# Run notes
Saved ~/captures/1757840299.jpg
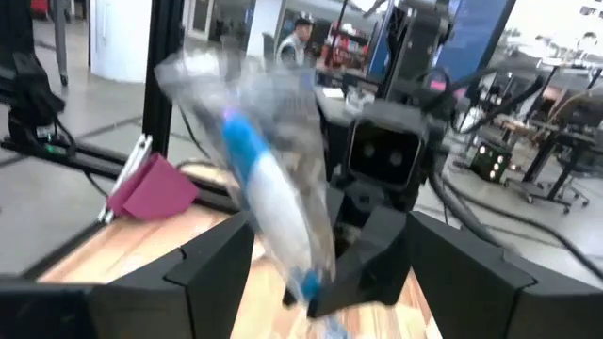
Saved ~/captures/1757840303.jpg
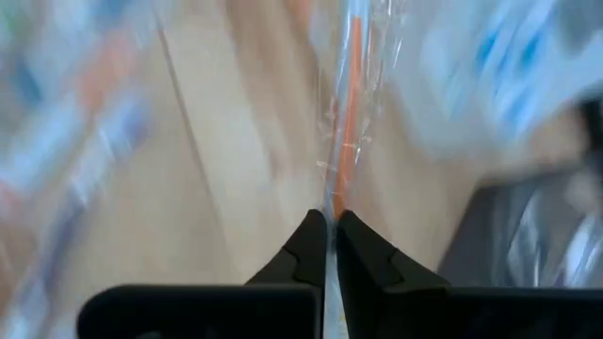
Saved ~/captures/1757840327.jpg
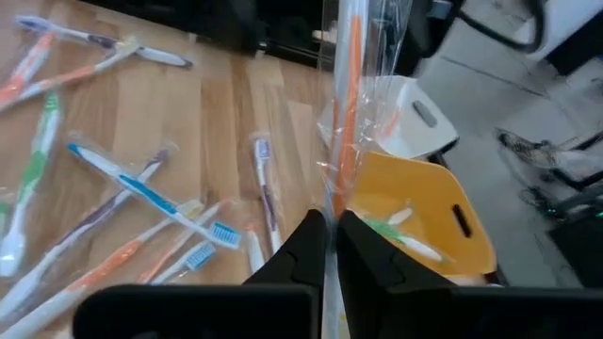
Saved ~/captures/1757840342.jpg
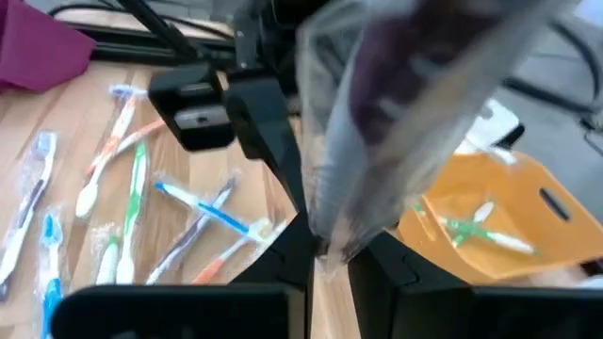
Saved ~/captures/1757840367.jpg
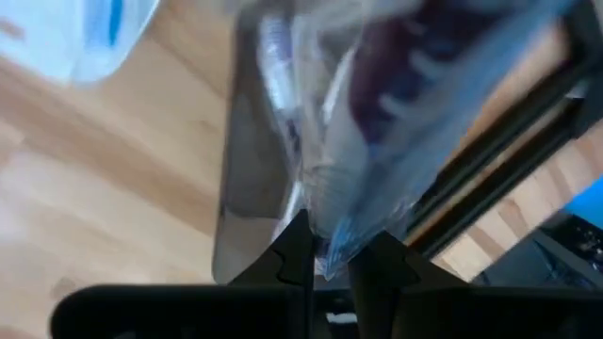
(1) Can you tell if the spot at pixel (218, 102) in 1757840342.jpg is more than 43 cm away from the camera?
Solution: Nope.
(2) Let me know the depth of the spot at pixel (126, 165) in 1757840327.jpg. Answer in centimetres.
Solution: The camera is 30.3 cm from the spot at pixel (126, 165) in 1757840327.jpg.
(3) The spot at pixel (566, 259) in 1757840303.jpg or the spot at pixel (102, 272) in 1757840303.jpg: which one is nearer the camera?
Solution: the spot at pixel (102, 272) in 1757840303.jpg
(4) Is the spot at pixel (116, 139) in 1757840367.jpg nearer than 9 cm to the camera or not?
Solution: Nope.
